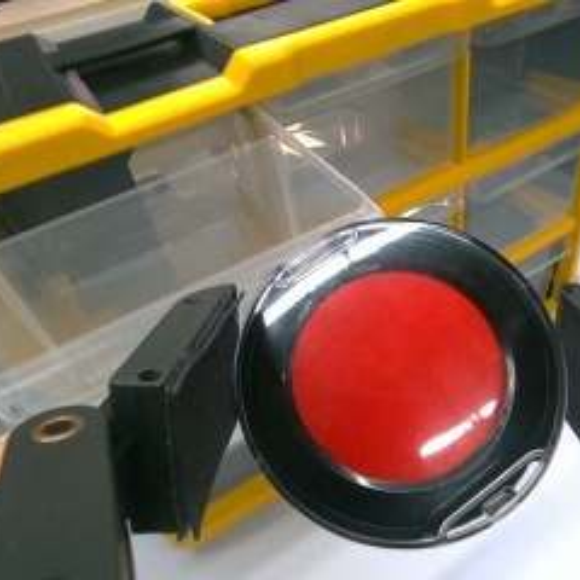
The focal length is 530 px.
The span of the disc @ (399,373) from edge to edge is 5.0 centimeters.
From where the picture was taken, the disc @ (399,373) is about 7.9 centimeters away.
